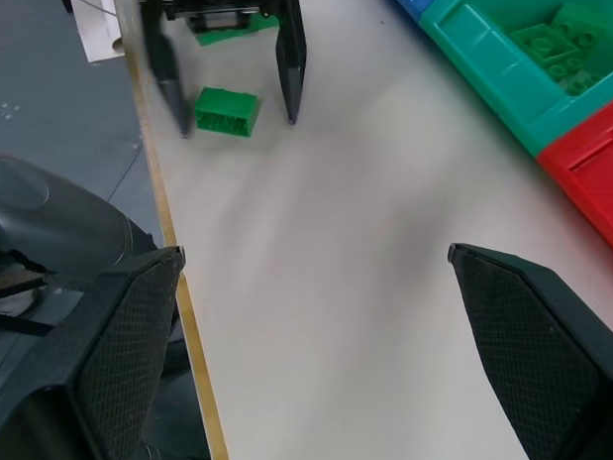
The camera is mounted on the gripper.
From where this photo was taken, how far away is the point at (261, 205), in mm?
204 millimeters

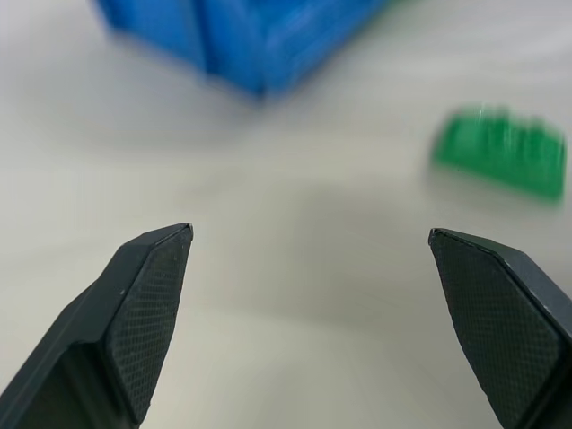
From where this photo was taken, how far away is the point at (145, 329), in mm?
68 millimeters

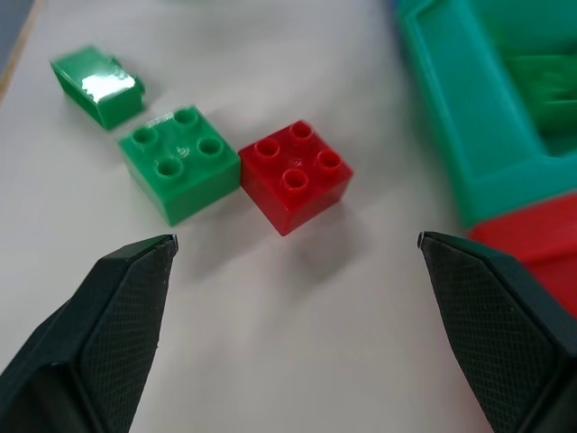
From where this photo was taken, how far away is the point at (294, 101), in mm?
176 millimeters

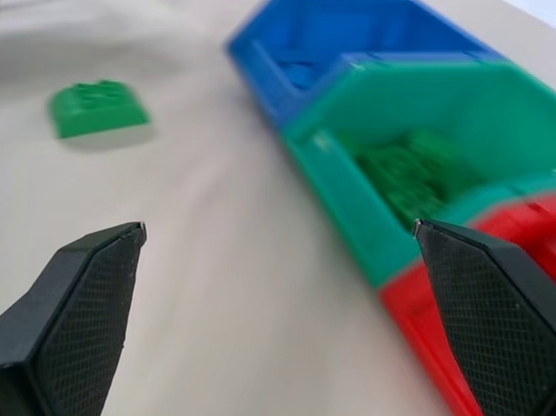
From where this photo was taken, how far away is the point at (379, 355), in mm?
196 millimeters

